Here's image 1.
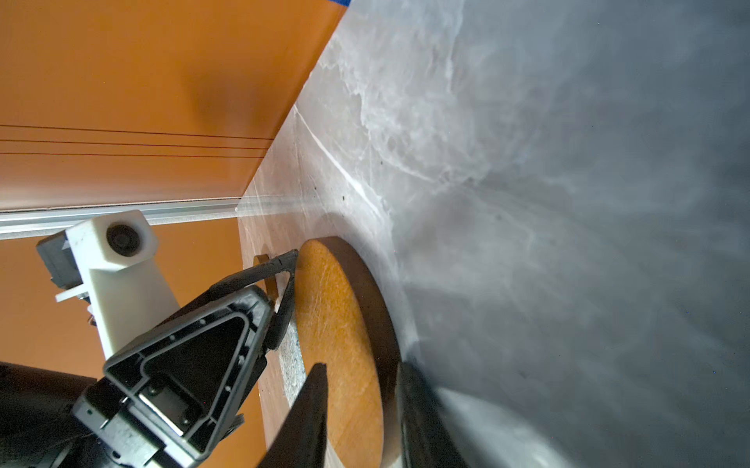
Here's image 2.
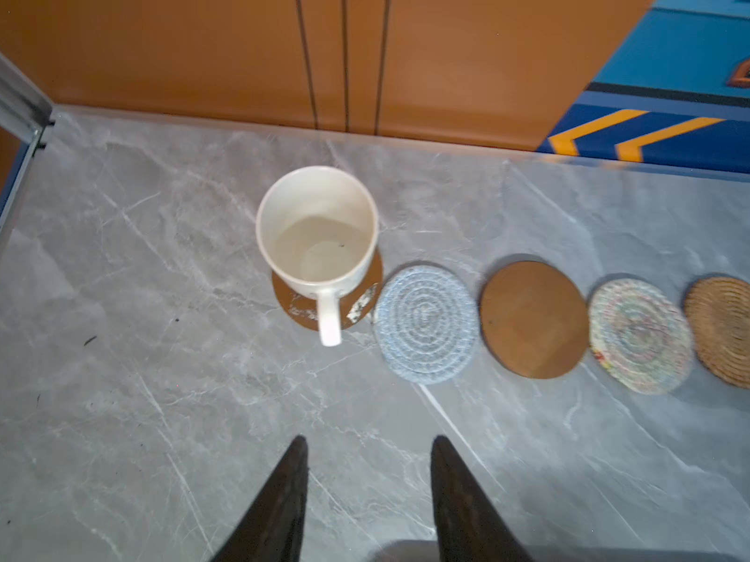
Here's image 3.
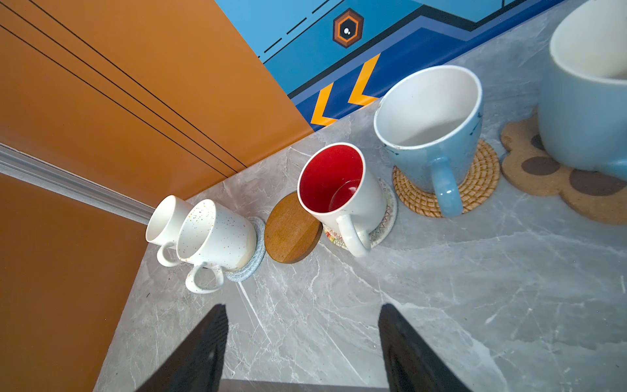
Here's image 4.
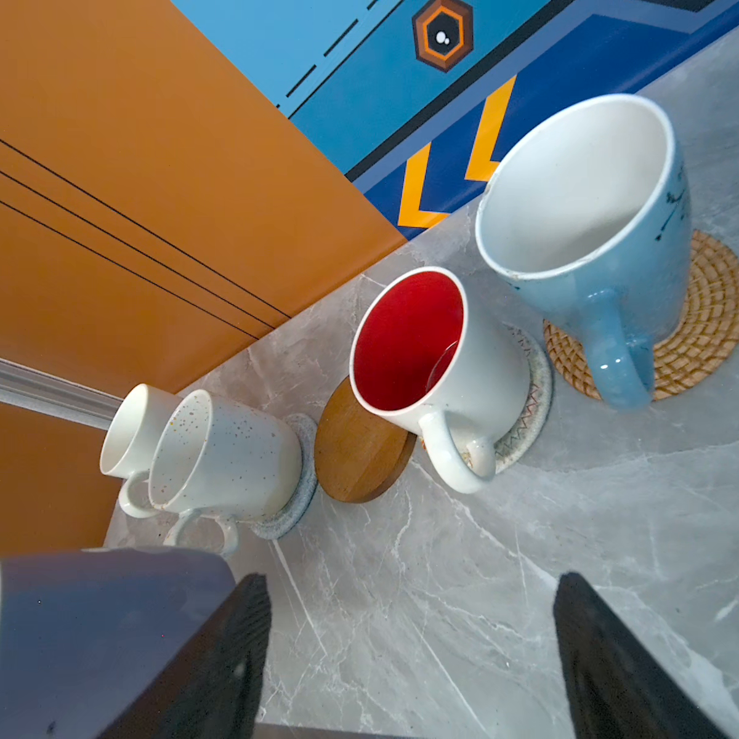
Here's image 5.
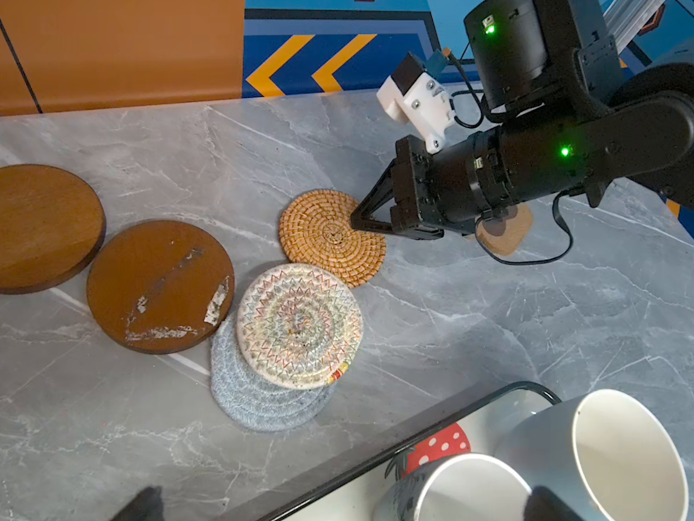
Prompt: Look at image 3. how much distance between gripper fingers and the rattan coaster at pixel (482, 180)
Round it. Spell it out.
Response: nine inches

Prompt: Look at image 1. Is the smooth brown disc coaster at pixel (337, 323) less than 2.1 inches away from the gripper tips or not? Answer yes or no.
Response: yes

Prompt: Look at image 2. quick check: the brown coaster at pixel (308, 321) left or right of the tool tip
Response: left

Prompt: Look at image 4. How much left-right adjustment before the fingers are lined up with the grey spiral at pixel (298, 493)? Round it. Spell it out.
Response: left four inches

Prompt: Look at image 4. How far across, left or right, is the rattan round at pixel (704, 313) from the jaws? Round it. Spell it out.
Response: right six inches

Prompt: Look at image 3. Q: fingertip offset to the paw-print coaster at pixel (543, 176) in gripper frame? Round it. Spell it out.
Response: right nine inches / up zero inches / forward five inches

